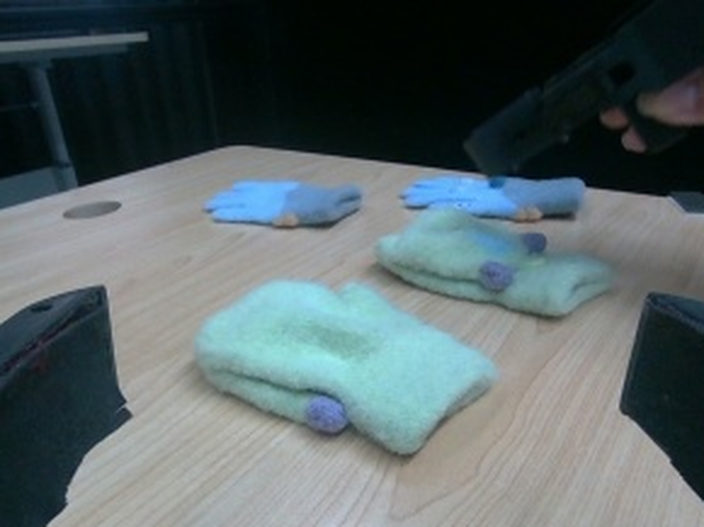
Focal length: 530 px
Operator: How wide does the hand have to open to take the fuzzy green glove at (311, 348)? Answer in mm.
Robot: about 109 mm
